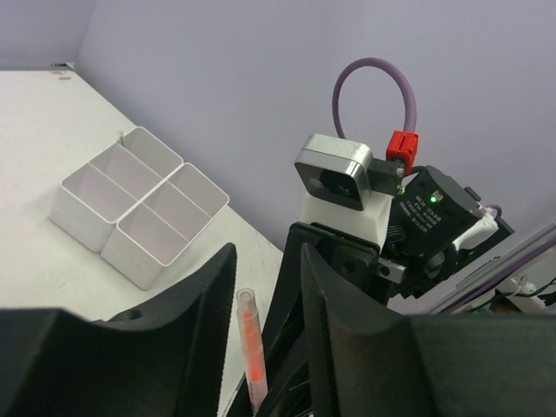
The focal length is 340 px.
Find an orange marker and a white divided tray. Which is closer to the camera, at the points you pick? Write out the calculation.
Orange marker: at (255, 380), depth ≈ 17.8 cm
White divided tray: at (135, 204), depth ≈ 48.7 cm
Compare the depths: 17.8 < 48.7
Answer: orange marker
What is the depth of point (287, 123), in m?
0.730
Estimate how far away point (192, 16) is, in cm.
70.5
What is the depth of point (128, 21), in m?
0.750
